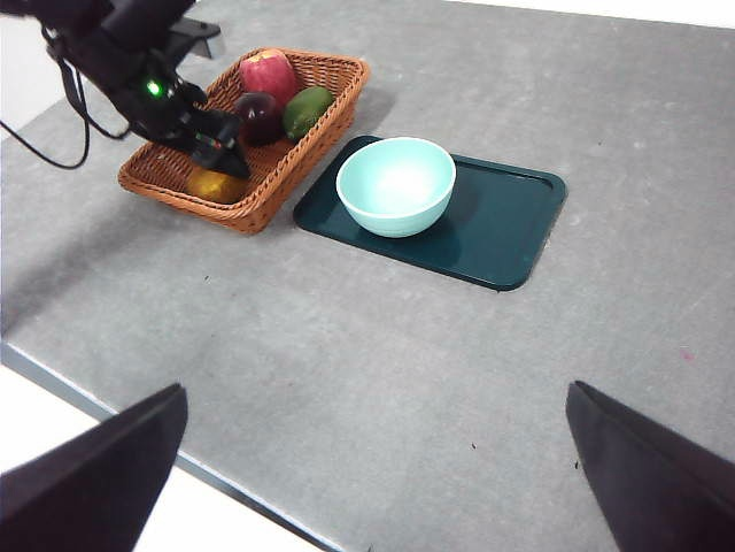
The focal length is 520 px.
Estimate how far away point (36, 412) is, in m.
0.48
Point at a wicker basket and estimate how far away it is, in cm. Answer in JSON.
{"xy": [156, 171], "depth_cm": 61.5}
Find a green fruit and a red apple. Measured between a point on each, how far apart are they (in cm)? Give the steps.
Green fruit: pixel (307, 106), depth ≈ 61.8 cm
Red apple: pixel (267, 71), depth ≈ 65.0 cm
Gap across the image ≈ 7.6 cm
Depth gap = 65.0 − 61.8 = 3.2 cm
Distance = √(gap across the image² + depth gap²) = √(7.6² + 3.2²) = 8.2 cm
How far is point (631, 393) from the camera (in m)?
0.41
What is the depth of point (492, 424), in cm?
40.8
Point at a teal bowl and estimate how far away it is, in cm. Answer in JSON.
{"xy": [396, 183], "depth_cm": 56.5}
